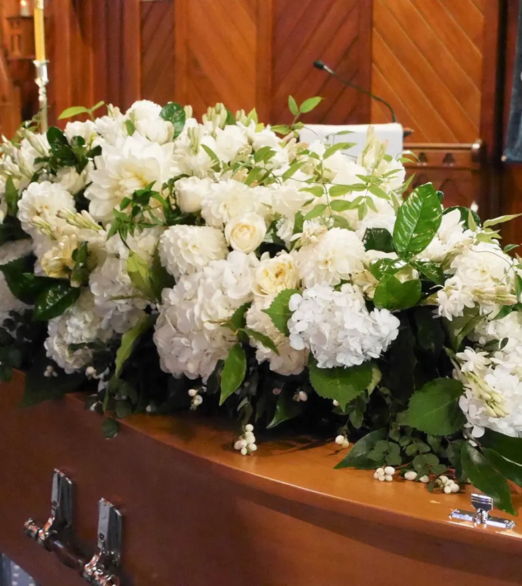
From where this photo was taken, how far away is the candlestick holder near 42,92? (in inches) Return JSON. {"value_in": 174.7}
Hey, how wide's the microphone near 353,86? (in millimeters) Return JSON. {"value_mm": 20}
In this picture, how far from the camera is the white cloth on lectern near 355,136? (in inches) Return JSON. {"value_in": 165.0}
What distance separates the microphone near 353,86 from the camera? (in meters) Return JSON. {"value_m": 4.874}
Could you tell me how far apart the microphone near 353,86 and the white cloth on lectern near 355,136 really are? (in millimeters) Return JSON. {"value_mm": 752}
